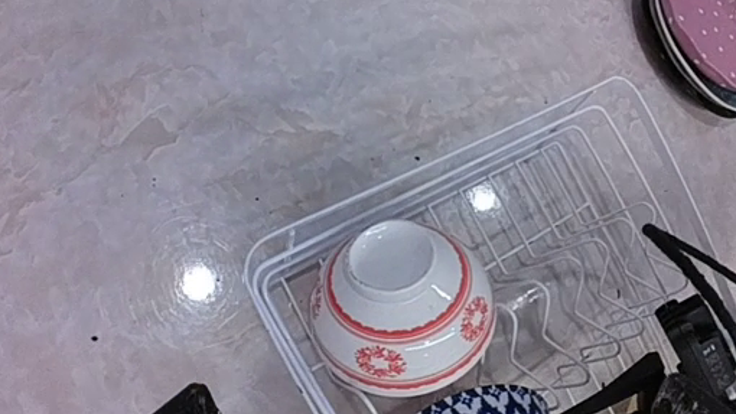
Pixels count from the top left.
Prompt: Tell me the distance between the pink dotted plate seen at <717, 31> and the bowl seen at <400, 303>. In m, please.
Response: Approx. 0.53 metres.

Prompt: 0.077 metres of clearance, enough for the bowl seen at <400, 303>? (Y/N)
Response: N.

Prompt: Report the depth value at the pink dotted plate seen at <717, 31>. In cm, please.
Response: Approx. 55 centimetres.

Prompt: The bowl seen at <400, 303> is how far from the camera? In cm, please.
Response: Approx. 25 centimetres.

